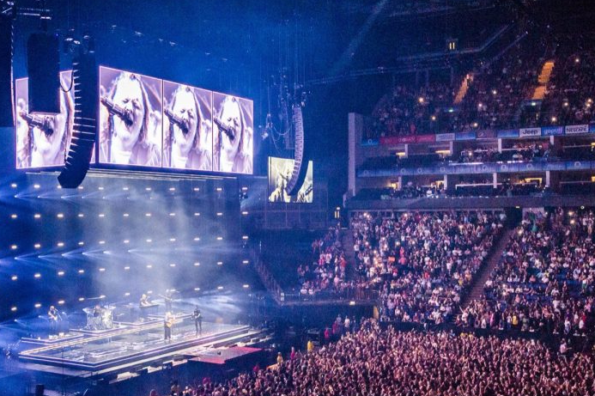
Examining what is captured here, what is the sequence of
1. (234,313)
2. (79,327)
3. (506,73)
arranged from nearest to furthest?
(79,327), (234,313), (506,73)

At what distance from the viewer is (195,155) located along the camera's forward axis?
21.3m

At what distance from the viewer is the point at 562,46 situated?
110ft

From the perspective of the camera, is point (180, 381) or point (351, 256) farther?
point (351, 256)

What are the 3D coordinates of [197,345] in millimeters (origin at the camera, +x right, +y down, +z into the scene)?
(-3295, 4908, 21030)

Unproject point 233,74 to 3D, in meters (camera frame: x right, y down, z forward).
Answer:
(-2.73, -5.27, 27.26)

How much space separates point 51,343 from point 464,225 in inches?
740

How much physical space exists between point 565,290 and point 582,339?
3.20 meters

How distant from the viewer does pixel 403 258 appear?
28.8m

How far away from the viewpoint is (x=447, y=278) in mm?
26512

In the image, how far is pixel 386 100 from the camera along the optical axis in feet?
123

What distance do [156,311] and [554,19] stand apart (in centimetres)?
2602

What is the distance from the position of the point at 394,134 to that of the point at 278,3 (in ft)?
41.6

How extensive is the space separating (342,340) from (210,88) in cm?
1106

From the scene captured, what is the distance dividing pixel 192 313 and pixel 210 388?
433 inches

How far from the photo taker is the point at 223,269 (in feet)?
94.9

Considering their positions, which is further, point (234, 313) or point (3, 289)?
point (234, 313)

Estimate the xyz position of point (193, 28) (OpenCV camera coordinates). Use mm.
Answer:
(-3886, -6344, 24062)

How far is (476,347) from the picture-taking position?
16.8 meters

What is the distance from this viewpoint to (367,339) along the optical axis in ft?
61.9

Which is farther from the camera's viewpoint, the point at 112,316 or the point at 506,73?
the point at 506,73

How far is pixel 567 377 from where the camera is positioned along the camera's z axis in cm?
1408

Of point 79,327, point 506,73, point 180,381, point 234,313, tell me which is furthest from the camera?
point 506,73
